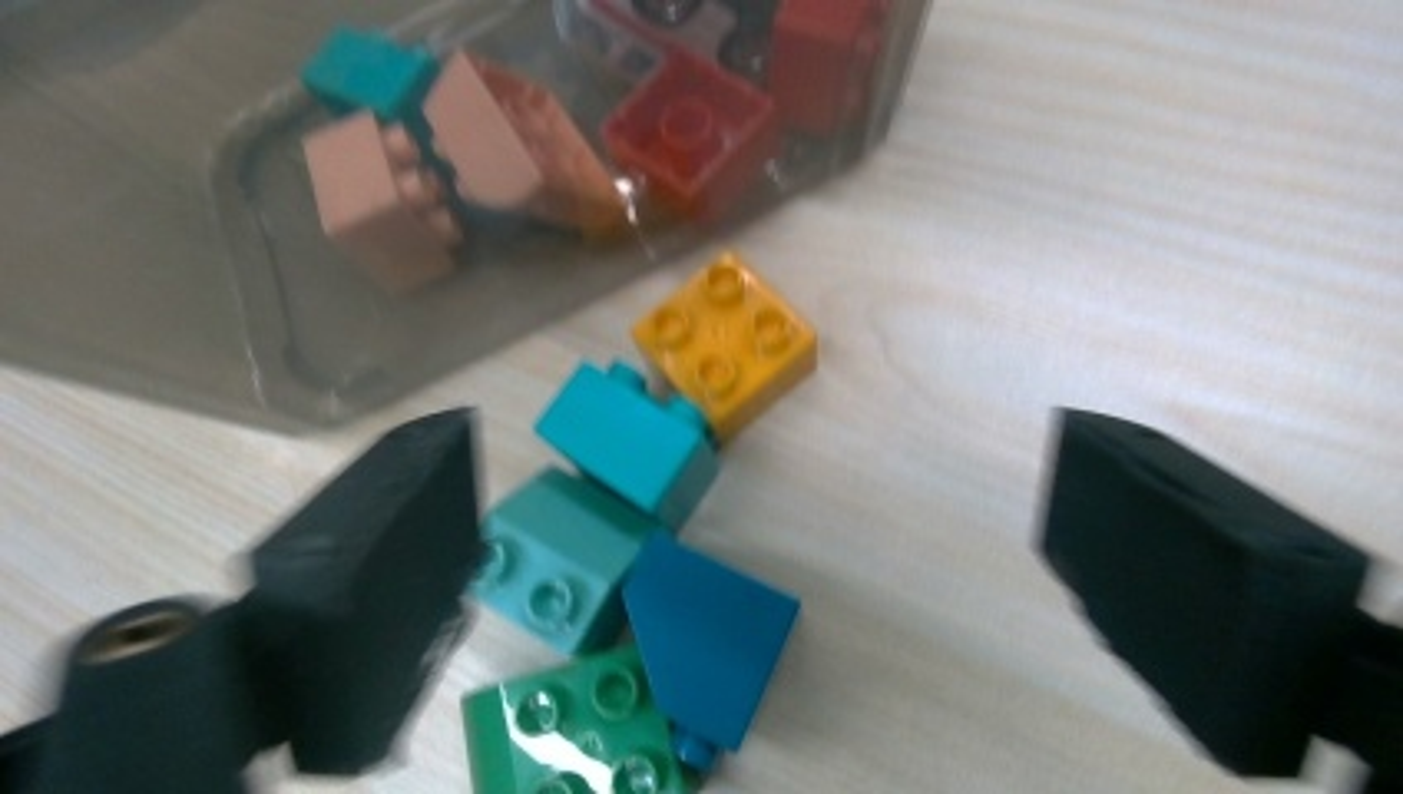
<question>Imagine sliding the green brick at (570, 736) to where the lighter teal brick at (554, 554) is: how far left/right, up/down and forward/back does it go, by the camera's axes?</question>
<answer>left by 4 millimeters, then up by 35 millimeters, then forward by 3 millimeters</answer>
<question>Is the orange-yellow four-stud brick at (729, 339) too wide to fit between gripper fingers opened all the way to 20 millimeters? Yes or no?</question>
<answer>yes</answer>
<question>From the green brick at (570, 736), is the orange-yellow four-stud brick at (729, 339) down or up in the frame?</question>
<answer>up</answer>
